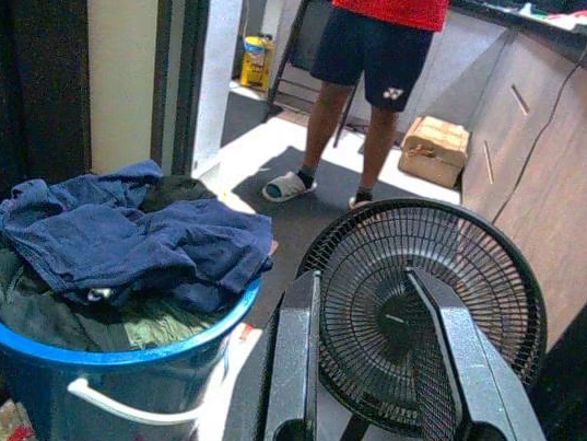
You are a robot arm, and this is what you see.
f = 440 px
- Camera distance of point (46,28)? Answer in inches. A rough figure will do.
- 21 inches.
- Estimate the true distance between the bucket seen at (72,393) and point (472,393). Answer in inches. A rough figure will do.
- 16 inches.
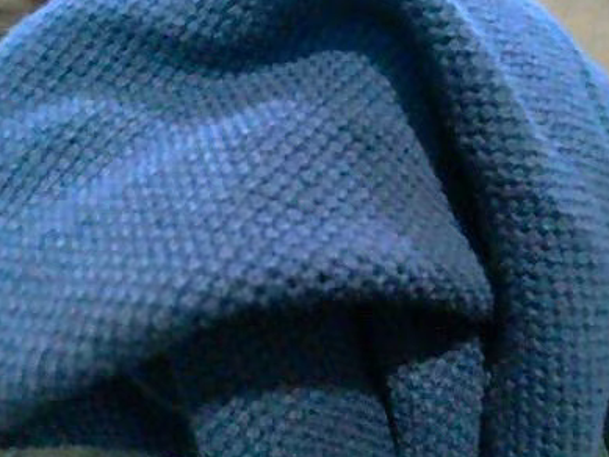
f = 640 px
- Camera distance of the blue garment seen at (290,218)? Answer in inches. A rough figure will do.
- 2 inches.
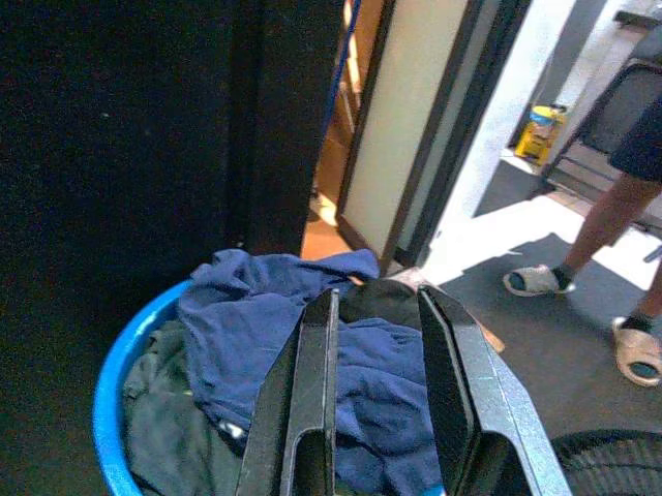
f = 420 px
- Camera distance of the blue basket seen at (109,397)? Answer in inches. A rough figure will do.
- 13 inches.
